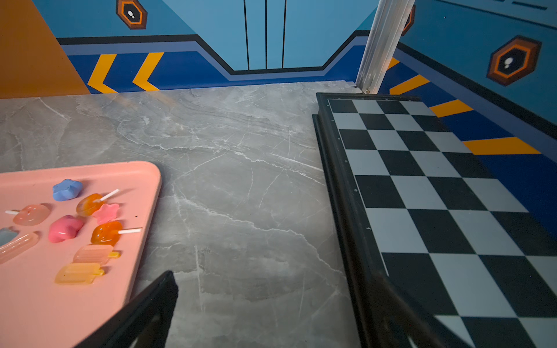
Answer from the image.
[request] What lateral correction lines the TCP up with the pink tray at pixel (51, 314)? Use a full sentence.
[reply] I need to move sideways to line up with the pink tray at pixel (51, 314), and the move is 16.1cm left.
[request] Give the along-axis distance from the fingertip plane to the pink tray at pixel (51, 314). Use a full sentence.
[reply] The along-axis distance from the fingertips to the pink tray at pixel (51, 314) works out to 1.9cm.
